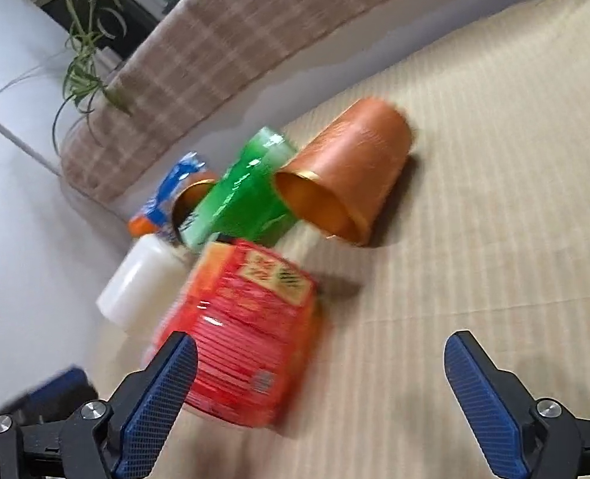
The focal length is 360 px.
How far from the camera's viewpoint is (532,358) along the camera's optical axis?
0.417ft

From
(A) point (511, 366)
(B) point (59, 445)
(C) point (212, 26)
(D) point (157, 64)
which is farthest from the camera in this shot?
(D) point (157, 64)

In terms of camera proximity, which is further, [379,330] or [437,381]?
[379,330]

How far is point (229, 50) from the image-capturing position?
356 mm

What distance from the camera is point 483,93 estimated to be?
0.22 metres

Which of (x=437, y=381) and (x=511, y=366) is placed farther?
(x=437, y=381)

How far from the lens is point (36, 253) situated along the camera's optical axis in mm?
483

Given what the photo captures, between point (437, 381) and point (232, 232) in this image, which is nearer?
point (437, 381)

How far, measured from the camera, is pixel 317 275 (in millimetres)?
246

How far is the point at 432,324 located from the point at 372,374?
41 millimetres

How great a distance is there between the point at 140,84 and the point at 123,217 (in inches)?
12.14

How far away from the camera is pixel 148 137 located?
467 mm

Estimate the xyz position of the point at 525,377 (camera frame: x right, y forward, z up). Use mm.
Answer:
(98, 125, -60)

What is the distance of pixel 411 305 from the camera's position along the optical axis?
0.18 m

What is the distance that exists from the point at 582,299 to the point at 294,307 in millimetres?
144

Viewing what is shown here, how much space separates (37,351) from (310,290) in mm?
496

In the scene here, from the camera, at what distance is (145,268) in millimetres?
329

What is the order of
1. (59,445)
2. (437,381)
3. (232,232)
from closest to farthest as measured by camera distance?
(59,445) → (437,381) → (232,232)

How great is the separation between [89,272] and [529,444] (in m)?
0.65

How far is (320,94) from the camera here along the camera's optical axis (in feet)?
1.29

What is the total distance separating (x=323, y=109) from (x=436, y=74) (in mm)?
137

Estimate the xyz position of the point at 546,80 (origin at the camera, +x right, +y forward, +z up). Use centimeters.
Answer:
(17.1, 18.8, 11.1)

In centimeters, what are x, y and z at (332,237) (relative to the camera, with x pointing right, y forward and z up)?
(2.6, 25.5, 0.2)
